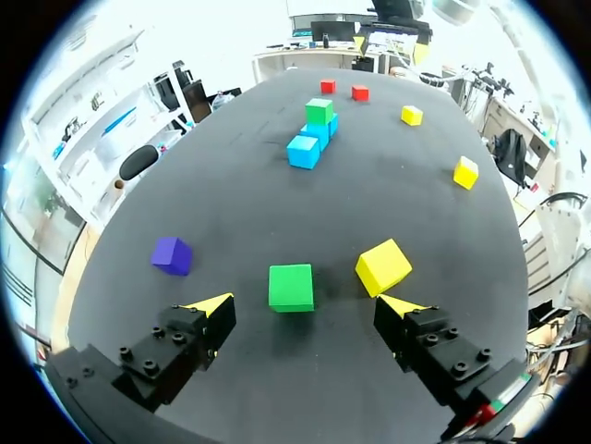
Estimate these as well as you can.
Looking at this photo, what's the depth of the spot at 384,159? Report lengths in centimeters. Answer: 24.0 cm from the camera.
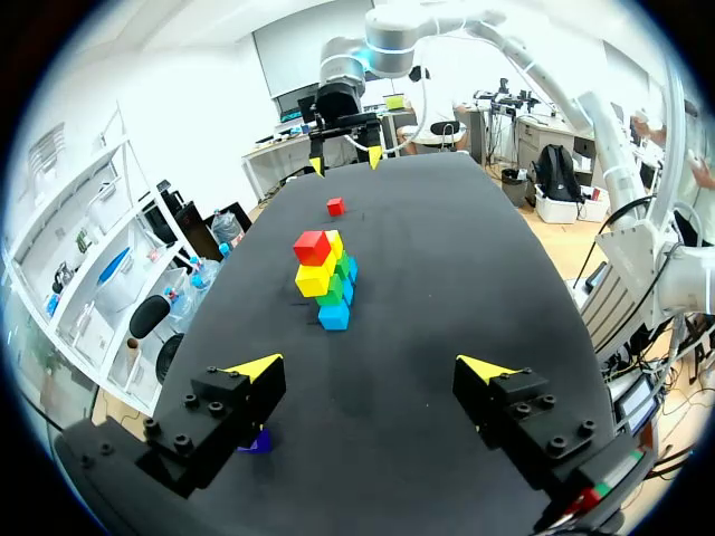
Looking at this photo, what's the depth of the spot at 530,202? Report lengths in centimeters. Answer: 165.7 cm from the camera.
